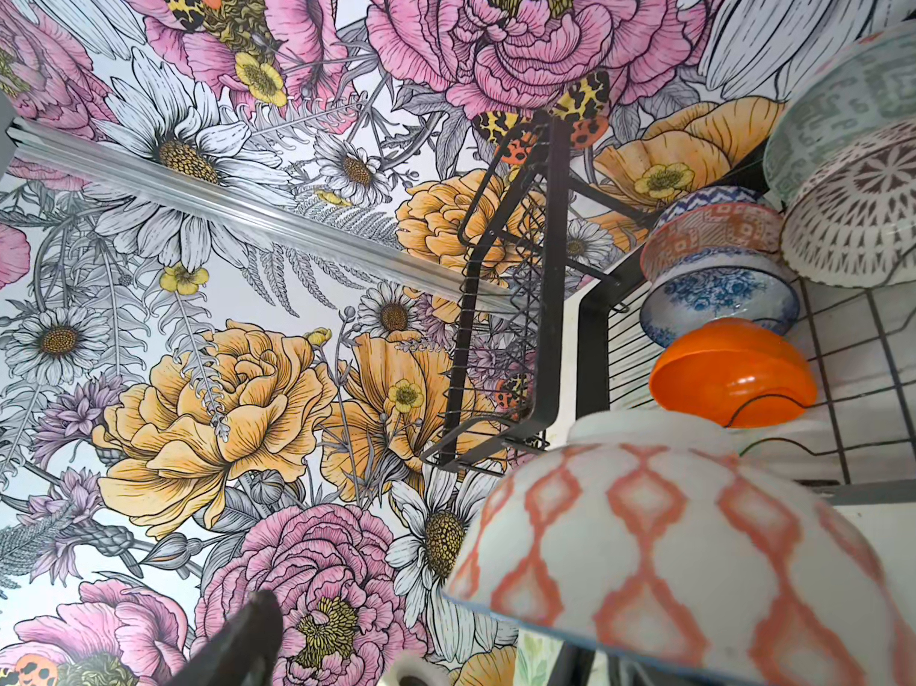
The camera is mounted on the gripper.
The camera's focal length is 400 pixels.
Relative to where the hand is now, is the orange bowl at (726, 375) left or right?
Right
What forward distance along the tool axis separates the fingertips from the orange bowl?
25.2 centimetres
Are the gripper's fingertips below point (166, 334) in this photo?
Yes
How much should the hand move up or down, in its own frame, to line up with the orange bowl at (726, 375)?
Down: 6.8 centimetres
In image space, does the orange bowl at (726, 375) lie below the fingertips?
No
